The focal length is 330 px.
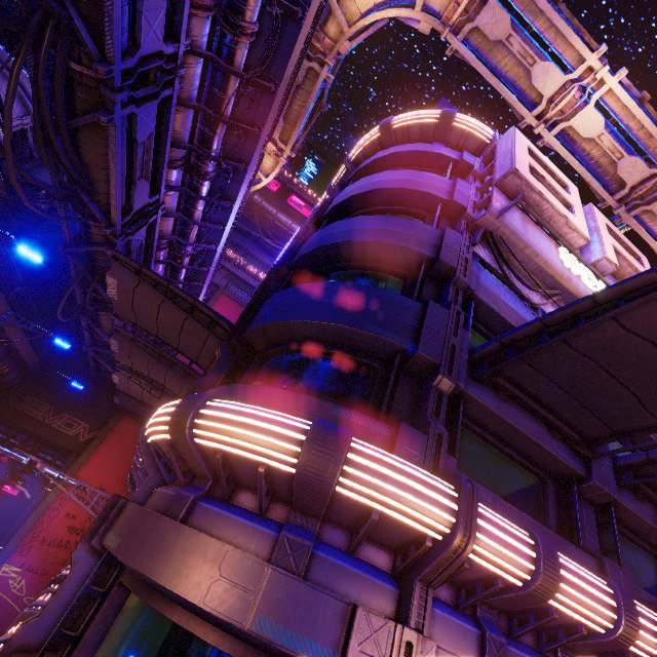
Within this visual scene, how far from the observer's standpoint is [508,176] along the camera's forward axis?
30.4 ft

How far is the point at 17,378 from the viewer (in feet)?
73.0

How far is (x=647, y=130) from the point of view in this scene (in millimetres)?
12078

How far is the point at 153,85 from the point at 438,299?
29.3 ft

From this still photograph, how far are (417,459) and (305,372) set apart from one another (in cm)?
283

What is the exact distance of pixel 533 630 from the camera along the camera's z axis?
5352 millimetres

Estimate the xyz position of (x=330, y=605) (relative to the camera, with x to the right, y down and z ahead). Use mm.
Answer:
(19, 3328, 3951)

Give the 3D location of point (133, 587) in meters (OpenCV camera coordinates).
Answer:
(-2.90, 3.87, 4.90)

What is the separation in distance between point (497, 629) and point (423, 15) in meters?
16.9

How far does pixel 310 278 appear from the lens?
9.85 metres

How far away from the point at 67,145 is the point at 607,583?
1420 centimetres

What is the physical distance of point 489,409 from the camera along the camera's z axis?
6.98 m

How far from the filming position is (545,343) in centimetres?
588

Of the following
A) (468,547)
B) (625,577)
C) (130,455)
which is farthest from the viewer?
(130,455)

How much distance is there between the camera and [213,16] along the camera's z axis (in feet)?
30.8

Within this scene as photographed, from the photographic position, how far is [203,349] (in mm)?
11641

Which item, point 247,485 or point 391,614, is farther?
point 247,485

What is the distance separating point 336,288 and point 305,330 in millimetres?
1209

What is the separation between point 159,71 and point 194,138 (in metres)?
3.85

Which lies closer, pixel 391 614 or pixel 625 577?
pixel 391 614

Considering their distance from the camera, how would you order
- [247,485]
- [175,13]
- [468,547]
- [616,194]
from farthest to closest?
[616,194] → [175,13] → [247,485] → [468,547]

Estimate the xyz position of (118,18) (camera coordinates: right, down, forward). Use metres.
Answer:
(-3.92, -5.77, 6.13)

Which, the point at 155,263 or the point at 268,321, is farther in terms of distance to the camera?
the point at 155,263
